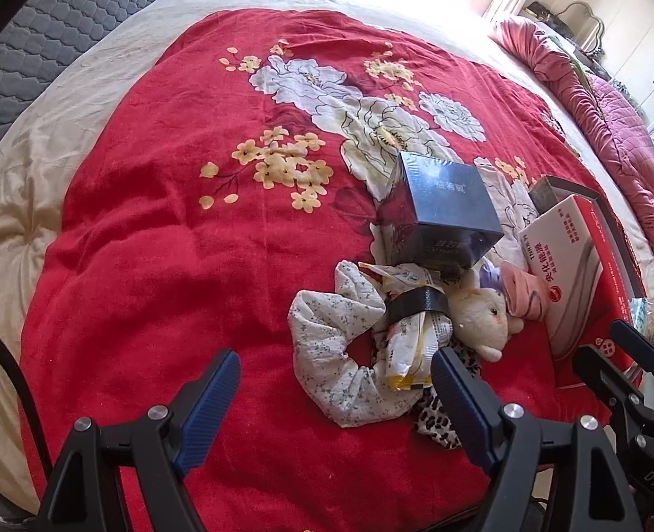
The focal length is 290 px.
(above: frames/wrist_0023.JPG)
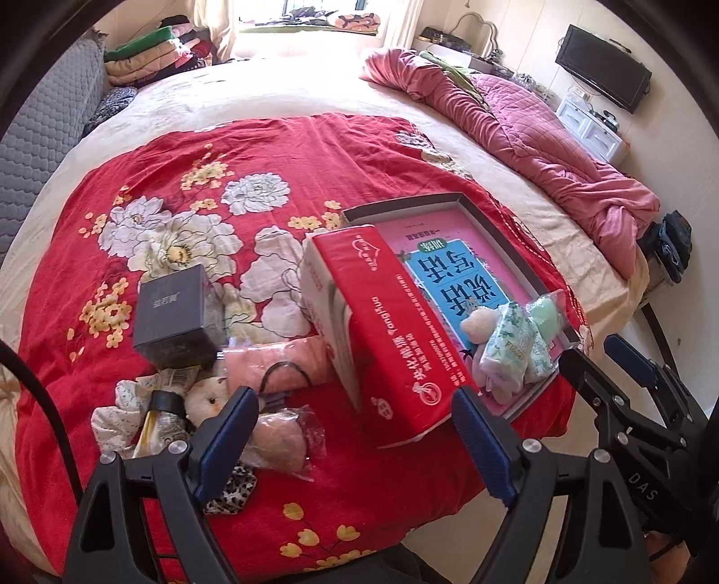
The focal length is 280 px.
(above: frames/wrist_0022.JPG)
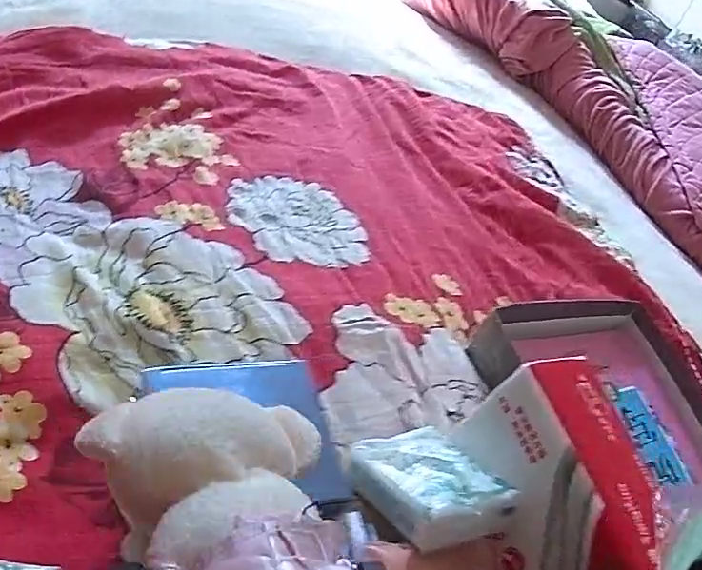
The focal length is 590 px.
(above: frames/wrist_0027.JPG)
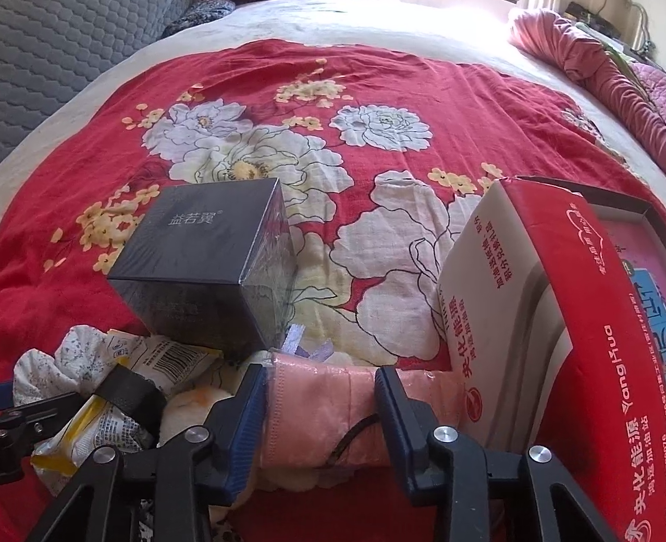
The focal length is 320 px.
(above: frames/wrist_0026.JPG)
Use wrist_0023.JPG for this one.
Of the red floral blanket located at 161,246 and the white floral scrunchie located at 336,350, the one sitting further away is the red floral blanket.
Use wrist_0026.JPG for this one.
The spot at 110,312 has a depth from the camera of 7.0 inches.
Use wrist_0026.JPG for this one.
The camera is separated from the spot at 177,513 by 1.7 inches.
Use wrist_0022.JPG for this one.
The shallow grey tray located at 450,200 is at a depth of 15.8 inches.
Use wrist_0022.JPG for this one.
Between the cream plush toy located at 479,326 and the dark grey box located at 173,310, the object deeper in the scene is the cream plush toy.
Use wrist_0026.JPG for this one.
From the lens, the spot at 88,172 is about 10.7 inches away.
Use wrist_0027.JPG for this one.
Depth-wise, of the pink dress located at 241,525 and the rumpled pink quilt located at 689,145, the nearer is the pink dress.
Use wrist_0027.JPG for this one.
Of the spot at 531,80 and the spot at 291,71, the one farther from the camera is the spot at 531,80.
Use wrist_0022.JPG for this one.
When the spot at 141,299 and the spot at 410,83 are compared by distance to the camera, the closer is the spot at 141,299.
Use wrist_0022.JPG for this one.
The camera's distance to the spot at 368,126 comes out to 21.2 inches.
